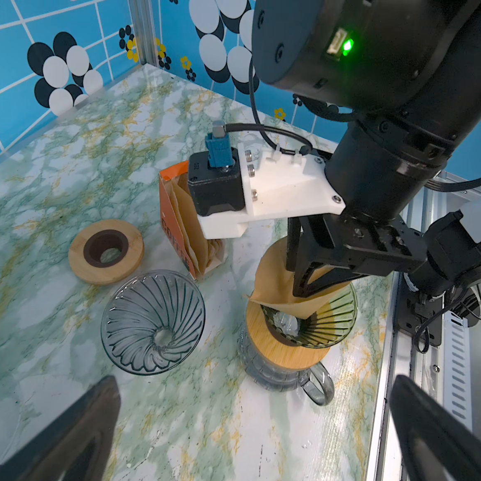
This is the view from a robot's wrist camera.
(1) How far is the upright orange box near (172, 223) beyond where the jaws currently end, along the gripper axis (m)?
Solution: Still 0.302 m.
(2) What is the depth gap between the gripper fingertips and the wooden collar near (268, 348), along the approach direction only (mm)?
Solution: Estimated 142 mm.
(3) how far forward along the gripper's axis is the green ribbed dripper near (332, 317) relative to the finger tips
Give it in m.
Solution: Looks like 0.147 m.
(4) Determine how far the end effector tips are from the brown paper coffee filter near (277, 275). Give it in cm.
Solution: It measures 16.5 cm.
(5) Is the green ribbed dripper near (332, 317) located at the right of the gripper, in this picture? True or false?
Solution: True
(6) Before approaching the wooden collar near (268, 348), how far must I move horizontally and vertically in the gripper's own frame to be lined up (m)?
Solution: The alignment correction needed for the wooden collar near (268, 348) in the gripper's own frame is 0.019 m to the right and 0.141 m down.
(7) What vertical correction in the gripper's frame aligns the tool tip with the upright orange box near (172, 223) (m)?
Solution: The gripper's vertical error to the upright orange box near (172, 223), expressed in its own frame, is 0.084 m down.
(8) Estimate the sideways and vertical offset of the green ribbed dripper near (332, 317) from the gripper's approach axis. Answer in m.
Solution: Aligning the claw with the green ribbed dripper near (332, 317) in the end effector's frame takes 0.081 m to the right and 0.108 m down.
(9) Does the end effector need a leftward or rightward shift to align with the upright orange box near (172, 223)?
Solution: Left, as far as I can tell.
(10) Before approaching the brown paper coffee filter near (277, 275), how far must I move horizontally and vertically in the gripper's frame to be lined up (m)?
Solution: It's 0.025 m to the right and 0.062 m down in the gripper's frame.
